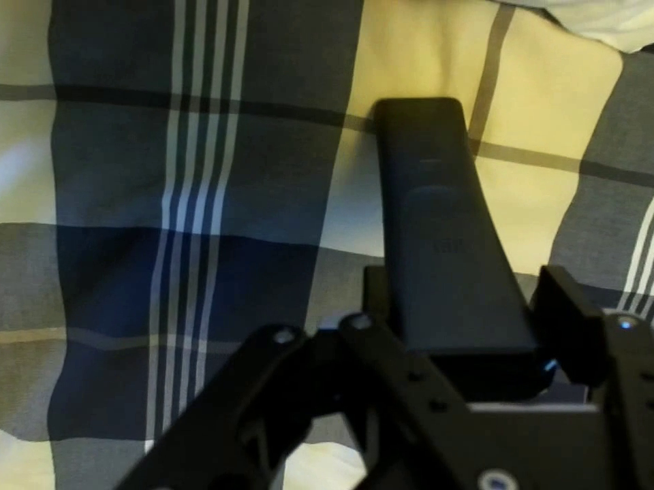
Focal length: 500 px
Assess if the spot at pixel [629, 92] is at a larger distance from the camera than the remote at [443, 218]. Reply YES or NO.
YES.
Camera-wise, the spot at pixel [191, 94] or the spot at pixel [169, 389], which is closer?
spot at pixel [191, 94]
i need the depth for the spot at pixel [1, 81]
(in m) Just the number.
0.279
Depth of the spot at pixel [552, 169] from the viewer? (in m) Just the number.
0.308
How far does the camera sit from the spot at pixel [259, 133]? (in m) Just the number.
0.290
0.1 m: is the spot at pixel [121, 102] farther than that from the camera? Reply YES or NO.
YES.
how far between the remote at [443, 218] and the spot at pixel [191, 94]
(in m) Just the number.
0.169
